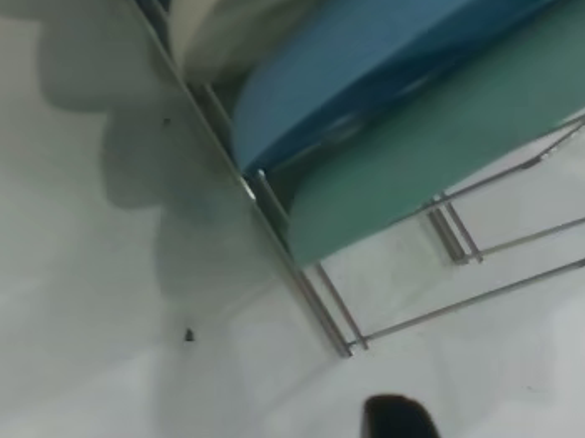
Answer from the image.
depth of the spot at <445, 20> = 0.230 m
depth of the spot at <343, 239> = 0.287 m
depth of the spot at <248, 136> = 0.287 m
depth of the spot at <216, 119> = 0.345 m
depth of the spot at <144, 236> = 0.321 m
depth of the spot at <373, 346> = 0.370 m
